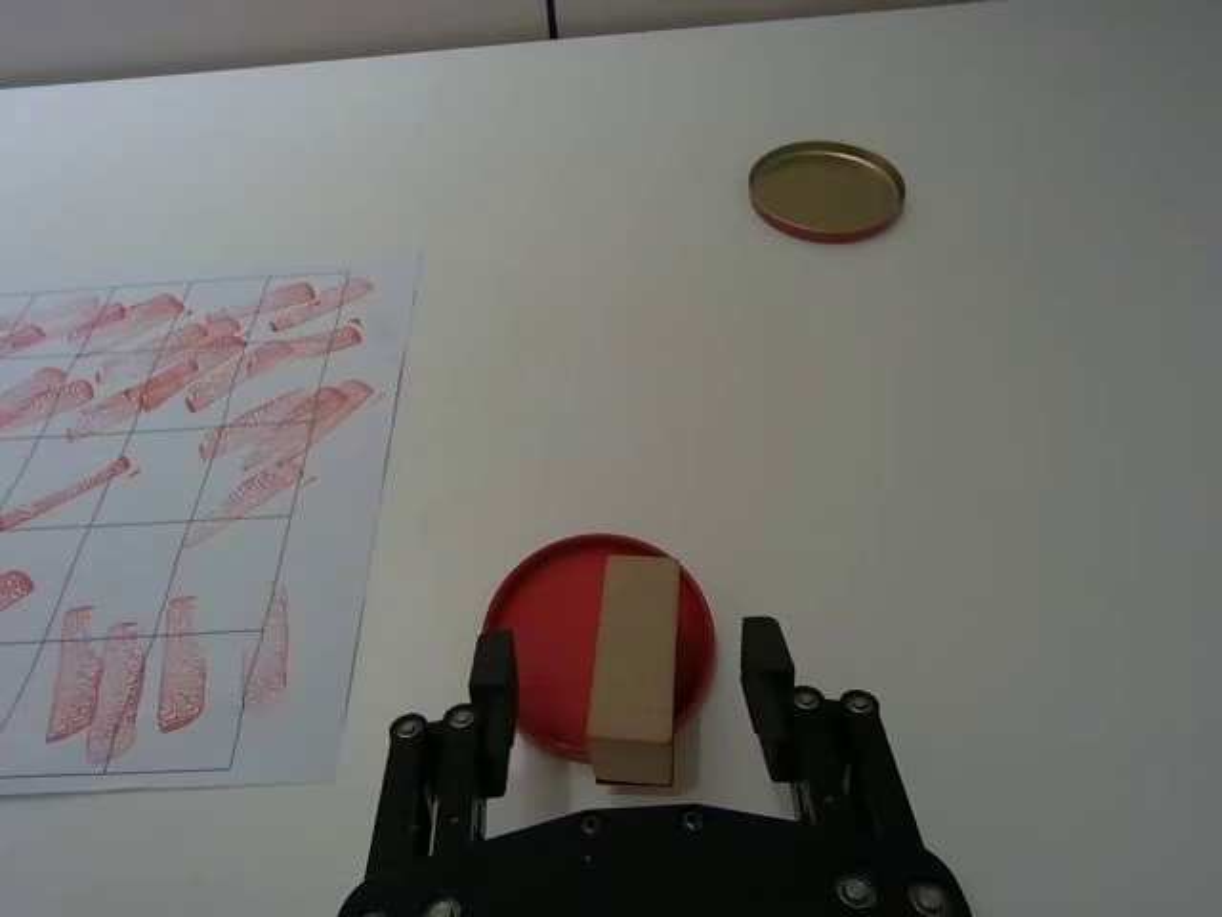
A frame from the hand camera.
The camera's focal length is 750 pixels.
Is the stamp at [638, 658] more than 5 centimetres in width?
no
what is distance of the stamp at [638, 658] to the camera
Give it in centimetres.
17.8 centimetres
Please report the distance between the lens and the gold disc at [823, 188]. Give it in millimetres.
329 millimetres
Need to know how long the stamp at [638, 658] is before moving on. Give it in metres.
0.053 metres
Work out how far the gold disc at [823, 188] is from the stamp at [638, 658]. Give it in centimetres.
24.1 centimetres
